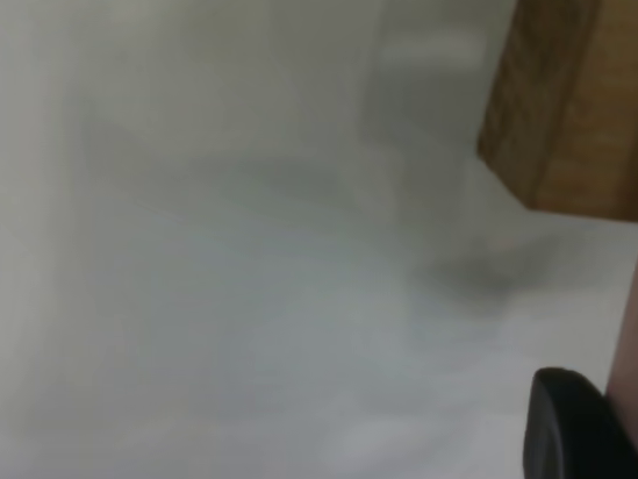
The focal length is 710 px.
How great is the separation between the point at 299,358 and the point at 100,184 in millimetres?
57

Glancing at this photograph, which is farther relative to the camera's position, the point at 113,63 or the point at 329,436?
the point at 329,436

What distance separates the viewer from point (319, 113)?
14.0 centimetres

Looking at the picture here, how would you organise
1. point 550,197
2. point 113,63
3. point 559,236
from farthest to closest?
point 559,236
point 113,63
point 550,197

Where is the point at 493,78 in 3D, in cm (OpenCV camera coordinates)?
(3.5, -3.2, 14.1)

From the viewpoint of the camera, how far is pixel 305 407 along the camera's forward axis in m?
0.168

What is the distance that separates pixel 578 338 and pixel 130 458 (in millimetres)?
109

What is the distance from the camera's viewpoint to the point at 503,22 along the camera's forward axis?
0.451 feet

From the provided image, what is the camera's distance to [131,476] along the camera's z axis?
17.1cm

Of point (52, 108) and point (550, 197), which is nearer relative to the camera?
point (550, 197)

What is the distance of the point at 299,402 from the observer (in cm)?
16.7

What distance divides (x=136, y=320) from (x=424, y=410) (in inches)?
2.80

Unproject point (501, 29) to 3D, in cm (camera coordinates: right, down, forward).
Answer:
(3.5, -4.0, 13.8)

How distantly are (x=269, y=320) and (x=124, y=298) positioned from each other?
0.031 m

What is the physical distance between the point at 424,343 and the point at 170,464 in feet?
0.221

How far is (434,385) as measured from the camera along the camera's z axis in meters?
0.168

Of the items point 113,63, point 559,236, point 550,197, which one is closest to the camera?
point 550,197

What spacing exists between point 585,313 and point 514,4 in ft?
0.239

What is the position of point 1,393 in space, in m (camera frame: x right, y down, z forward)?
(-0.069, 0.034, 0.159)

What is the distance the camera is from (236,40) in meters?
0.134

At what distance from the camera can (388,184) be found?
0.486 ft

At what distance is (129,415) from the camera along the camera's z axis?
0.165m

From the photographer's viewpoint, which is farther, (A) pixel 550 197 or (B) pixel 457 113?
(B) pixel 457 113
